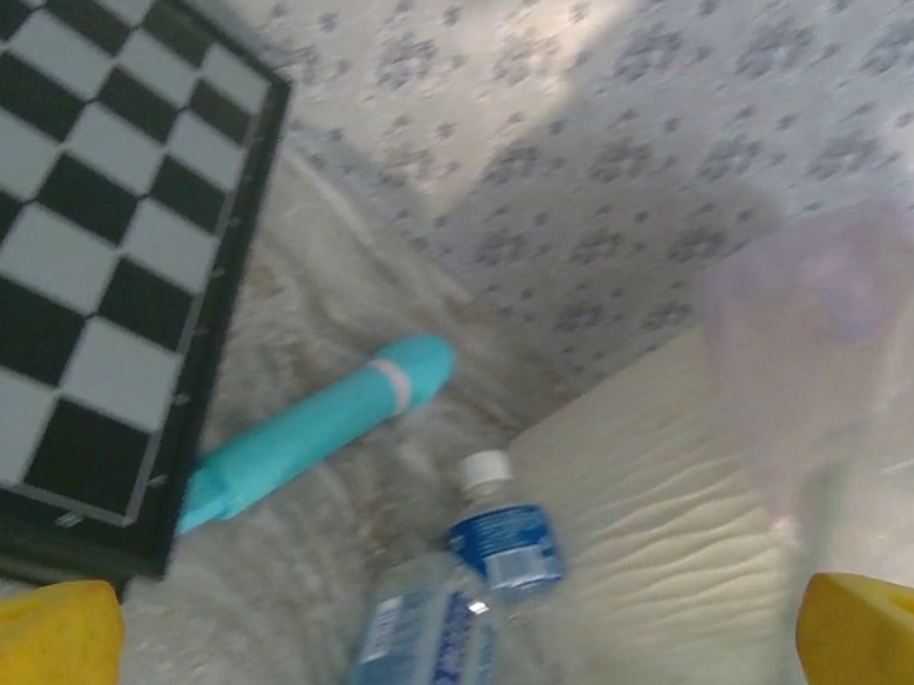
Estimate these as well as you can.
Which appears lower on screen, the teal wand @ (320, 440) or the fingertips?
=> In the photo, the fingertips appear lower than the teal wand @ (320, 440).
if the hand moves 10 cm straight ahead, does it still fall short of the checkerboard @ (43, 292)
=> yes
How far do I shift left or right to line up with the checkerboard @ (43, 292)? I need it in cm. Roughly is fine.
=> Around 16 cm left.
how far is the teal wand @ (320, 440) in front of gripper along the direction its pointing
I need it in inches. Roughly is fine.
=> The teal wand @ (320, 440): 9 in.
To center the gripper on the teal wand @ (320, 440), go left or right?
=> Pretty sure it's left.
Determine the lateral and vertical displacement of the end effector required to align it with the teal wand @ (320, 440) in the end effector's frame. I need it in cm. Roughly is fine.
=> You'd move 7 cm left and 12 cm down.
